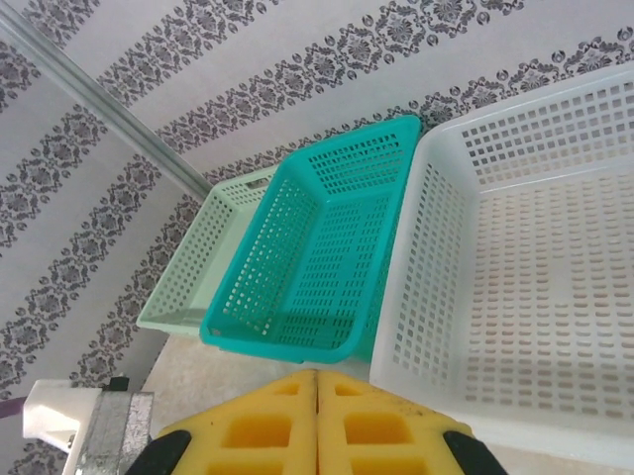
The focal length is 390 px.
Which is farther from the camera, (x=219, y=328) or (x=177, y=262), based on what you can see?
(x=177, y=262)

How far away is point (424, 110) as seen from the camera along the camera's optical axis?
554mm

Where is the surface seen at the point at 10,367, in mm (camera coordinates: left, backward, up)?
(496, -623, -204)

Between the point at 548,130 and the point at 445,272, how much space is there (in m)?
0.19

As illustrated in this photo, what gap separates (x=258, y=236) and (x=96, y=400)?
446 millimetres

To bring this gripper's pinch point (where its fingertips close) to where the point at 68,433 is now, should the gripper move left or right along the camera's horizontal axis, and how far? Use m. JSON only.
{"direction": "left", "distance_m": 0.106}

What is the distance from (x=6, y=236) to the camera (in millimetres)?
634

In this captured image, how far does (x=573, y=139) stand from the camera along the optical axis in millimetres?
420

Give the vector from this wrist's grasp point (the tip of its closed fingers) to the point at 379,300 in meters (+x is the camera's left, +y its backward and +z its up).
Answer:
(-0.066, -0.320, -0.027)

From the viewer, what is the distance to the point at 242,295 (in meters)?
0.57

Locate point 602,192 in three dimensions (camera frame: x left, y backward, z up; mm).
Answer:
(-303, -409, 52)

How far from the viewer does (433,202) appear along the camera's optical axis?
1.497 feet

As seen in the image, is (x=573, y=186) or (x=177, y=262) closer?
(x=573, y=186)

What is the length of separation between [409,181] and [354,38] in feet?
0.68

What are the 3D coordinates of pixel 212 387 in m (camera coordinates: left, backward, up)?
(0.163, -0.603, -0.227)

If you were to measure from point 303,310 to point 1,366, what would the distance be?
49.5cm

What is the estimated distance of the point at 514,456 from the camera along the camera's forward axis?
0.33 metres

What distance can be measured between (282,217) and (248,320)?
0.581 feet

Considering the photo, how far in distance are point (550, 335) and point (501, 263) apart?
96 mm

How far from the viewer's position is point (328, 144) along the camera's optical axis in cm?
61.7

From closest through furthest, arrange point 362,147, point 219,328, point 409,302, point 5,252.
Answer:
1. point 409,302
2. point 219,328
3. point 362,147
4. point 5,252

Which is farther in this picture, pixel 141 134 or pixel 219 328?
pixel 141 134

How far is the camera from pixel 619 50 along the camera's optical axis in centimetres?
41.3

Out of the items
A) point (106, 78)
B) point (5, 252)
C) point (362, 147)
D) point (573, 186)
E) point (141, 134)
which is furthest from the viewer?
point (141, 134)

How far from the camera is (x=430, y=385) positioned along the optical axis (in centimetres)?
36.6

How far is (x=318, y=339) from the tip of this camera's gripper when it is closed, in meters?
0.45

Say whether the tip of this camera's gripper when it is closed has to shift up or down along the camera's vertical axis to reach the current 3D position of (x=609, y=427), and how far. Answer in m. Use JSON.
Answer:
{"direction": "down", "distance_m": 0.109}
